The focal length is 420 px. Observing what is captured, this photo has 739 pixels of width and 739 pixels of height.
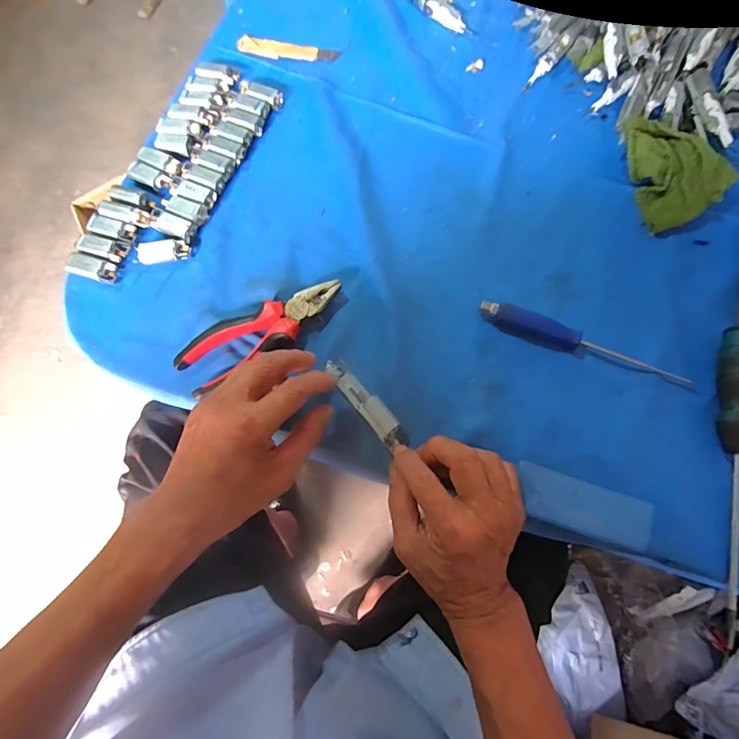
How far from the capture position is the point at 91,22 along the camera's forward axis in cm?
129.9

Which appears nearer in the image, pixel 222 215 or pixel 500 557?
pixel 500 557

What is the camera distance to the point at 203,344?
1.222 ft

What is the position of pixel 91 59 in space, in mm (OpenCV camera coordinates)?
(-830, -929, 1269)

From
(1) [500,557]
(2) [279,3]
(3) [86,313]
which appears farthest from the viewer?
(2) [279,3]

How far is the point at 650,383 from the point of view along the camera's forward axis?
36.7 cm

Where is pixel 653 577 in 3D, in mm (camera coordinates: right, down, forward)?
(537, 392, 790)

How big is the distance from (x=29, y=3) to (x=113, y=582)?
1.878 meters

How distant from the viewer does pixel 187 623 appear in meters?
0.420

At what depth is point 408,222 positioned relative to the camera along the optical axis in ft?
1.376

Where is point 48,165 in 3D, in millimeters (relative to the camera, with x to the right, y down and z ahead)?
(-877, -560, 1164)

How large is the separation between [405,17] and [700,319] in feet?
1.533

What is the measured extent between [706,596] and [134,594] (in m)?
0.918

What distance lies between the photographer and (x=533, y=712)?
0.938 ft

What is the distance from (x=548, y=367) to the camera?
14.80 inches

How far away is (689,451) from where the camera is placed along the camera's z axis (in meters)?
0.347

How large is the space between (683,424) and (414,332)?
0.240m

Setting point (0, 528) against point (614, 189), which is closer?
point (614, 189)

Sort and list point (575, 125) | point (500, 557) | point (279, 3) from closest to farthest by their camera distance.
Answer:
1. point (500, 557)
2. point (575, 125)
3. point (279, 3)

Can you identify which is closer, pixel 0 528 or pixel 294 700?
pixel 294 700

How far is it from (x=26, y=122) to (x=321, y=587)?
1457 mm

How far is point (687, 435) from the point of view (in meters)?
0.350

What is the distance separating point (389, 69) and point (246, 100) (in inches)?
6.49
